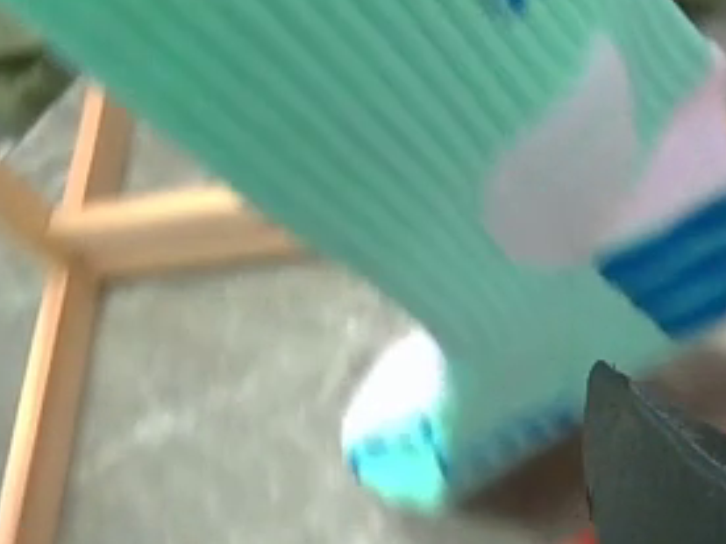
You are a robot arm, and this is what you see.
1. How far from the camera would you say the surface at x=238, y=516 is? Report lengths in centimetres.
38.6 centimetres
2. How far does the camera sit from the surface at x=472, y=537? Report lengths in centimetres.
35.3 centimetres
3. Which is at less depth: the surface at x=1, y=74 or the surface at x=188, y=300?
The surface at x=188, y=300
4. Please tell me the depth of the surface at x=82, y=371 as seen from the camera. Report lengths in centimetres.
43.9 centimetres
5. What's the distance to the surface at x=151, y=245 from the camera position? Report lengths in centimetres.
43.5 centimetres
6. Camera-to-surface at x=98, y=153 range? Report lengths in centimetres.
47.0 centimetres
